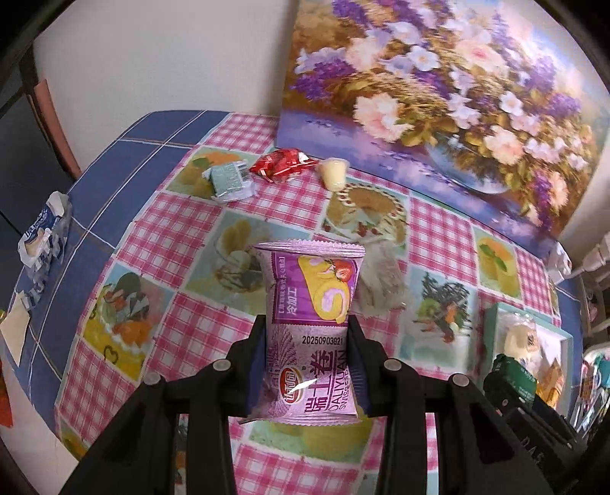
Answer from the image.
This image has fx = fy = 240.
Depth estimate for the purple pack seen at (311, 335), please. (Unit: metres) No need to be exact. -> 0.10 metres.
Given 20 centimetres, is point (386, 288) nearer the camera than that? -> No.
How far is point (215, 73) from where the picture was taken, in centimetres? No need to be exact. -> 36 centimetres.
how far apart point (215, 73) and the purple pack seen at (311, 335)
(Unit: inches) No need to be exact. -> 21 inches.
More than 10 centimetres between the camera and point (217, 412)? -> No.
